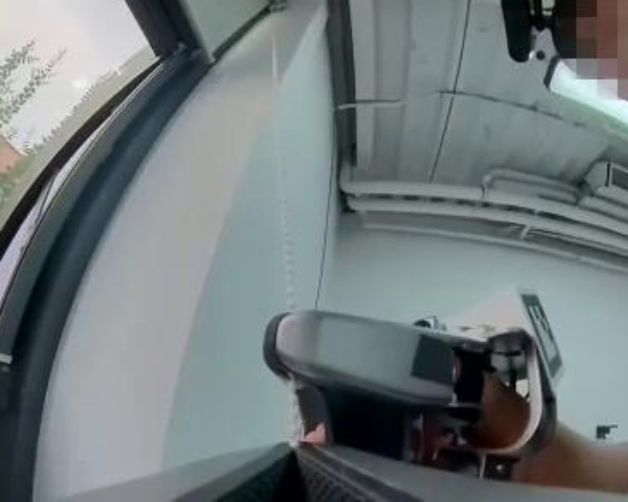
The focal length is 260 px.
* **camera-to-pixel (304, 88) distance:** 711 millimeters
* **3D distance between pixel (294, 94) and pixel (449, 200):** 1665 millimeters
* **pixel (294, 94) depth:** 596 millimeters
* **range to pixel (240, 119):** 427 millimeters
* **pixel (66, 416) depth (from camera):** 194 millimeters
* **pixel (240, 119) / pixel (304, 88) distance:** 380 millimeters
